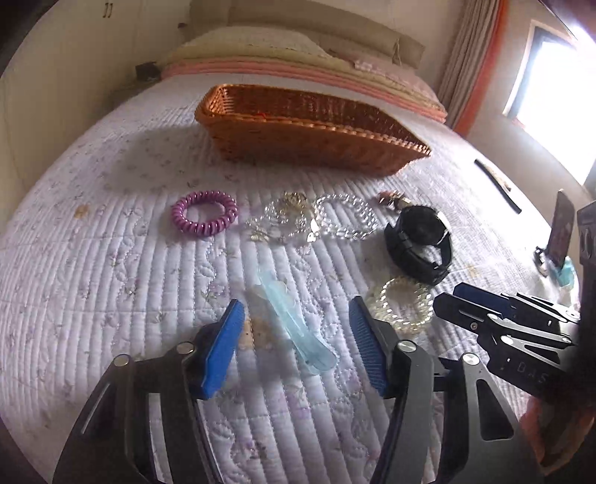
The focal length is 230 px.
pixel <380, 276> camera depth (centimeters) ... 17.3
pale blue translucent hair clip position in the image ... <294, 324>
